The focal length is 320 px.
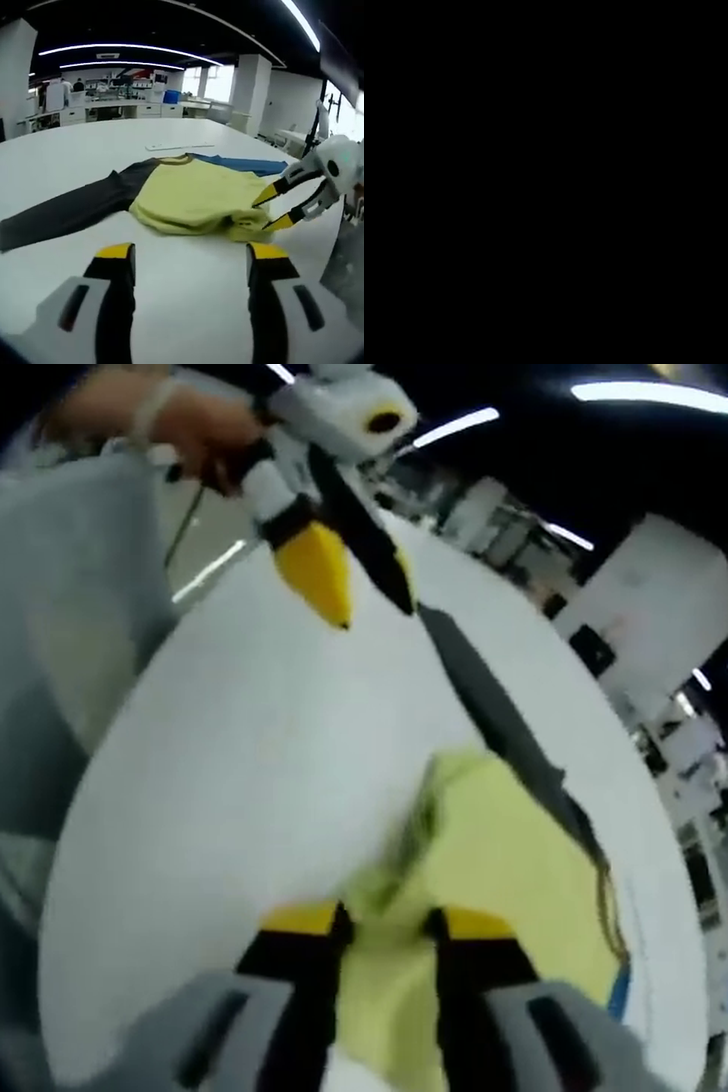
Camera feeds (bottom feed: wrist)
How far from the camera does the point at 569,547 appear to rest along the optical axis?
11.587 feet

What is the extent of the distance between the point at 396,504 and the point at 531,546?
2289mm

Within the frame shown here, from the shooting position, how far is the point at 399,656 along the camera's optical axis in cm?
33.9

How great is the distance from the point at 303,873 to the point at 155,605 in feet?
0.758

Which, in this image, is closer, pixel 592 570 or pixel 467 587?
pixel 467 587

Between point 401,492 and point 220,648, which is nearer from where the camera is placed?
point 220,648

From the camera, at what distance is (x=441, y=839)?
0.628 feet

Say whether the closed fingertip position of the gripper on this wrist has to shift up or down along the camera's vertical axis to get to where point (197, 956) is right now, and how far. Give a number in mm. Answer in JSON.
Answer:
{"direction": "down", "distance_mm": 32}

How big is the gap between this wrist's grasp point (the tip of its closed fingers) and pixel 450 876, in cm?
7.0

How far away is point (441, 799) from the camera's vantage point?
212mm

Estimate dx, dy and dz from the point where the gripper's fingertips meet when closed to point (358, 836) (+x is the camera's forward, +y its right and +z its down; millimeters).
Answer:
(58, -22, -3)

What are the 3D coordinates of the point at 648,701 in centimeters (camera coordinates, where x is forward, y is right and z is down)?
(177.1, 223.8, -27.8)

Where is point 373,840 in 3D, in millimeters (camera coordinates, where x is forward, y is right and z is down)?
(182, 6, 68)

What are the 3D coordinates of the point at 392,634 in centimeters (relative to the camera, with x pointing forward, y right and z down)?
(36.7, 3.2, -11.1)

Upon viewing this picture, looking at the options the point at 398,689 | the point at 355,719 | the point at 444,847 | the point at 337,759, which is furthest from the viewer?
the point at 398,689

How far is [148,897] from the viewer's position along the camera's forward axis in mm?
106

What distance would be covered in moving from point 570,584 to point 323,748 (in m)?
4.390

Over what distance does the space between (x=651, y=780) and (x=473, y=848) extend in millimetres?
996

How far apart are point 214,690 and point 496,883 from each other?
23.6 centimetres

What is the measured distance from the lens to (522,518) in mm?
3960

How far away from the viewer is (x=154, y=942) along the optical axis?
94 mm

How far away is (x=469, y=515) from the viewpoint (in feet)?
14.156

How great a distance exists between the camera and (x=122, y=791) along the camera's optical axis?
13.0cm

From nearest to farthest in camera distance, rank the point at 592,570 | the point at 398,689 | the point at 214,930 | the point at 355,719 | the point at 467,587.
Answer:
the point at 214,930, the point at 355,719, the point at 398,689, the point at 467,587, the point at 592,570

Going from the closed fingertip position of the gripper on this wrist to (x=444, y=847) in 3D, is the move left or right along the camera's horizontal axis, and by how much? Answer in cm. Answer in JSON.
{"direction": "right", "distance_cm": 3.3}

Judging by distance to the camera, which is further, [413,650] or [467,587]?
[467,587]

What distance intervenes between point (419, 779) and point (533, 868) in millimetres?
123
